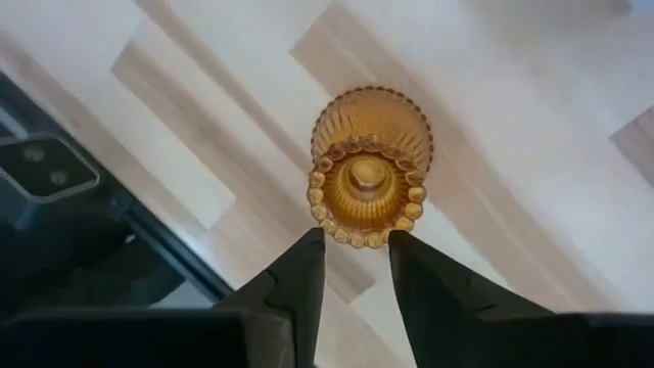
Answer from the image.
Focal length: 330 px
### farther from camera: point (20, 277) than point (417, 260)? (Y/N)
Y.

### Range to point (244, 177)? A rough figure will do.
Approximately 211 millimetres.

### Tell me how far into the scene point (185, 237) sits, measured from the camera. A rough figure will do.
About 229 millimetres from the camera.

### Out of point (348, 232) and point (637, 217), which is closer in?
It's point (348, 232).

